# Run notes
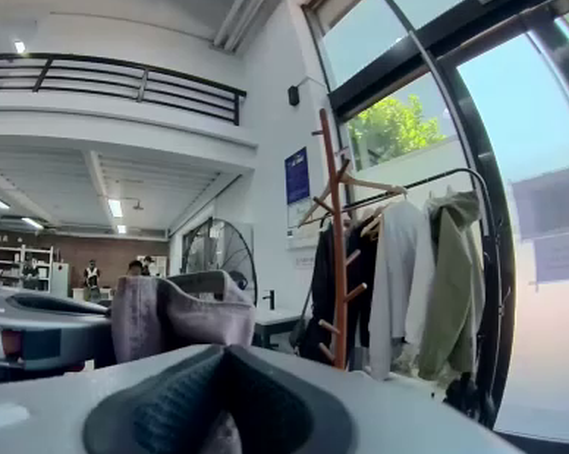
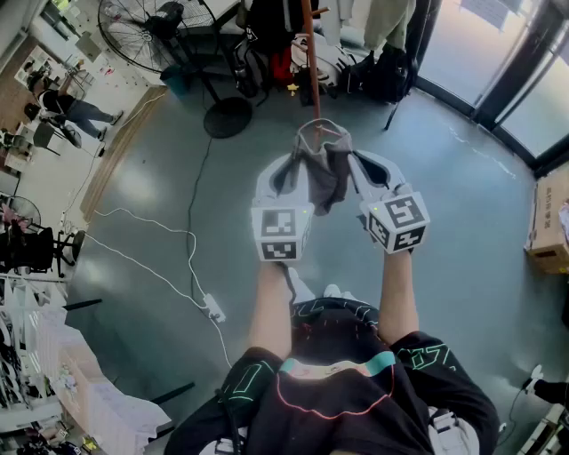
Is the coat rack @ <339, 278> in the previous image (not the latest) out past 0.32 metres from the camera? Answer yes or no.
Yes.
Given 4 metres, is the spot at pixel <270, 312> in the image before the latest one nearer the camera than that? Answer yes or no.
Yes.
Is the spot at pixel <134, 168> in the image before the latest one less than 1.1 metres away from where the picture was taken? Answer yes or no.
No.
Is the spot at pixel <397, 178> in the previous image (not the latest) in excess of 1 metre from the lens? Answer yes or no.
Yes.
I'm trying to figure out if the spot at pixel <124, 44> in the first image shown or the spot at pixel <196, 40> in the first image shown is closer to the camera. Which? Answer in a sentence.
Of the spot at pixel <124, 44> in the first image shown and the spot at pixel <196, 40> in the first image shown, the camera is closer to the spot at pixel <124, 44> in the first image shown.
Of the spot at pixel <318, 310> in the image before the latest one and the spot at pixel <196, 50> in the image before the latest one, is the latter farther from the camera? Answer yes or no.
Yes.
